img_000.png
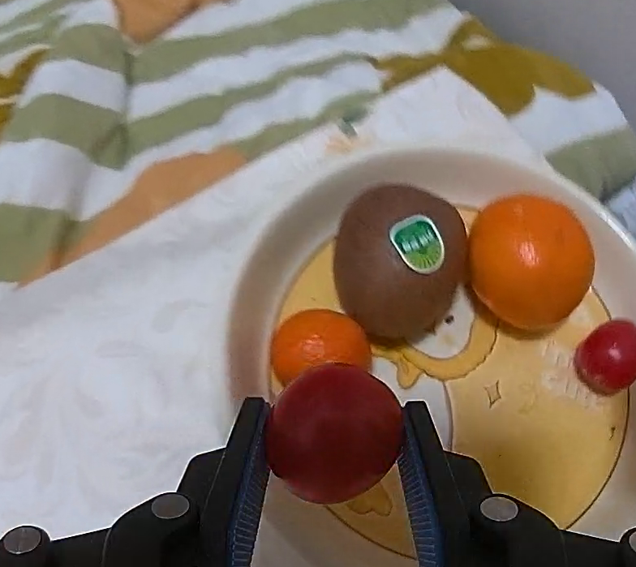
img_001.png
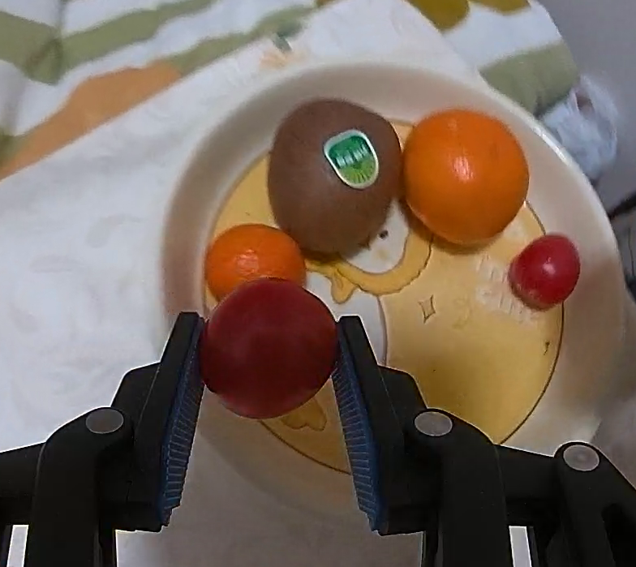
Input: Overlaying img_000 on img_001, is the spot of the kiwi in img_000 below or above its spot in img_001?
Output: below
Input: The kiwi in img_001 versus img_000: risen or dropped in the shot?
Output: risen
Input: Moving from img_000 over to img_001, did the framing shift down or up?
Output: down
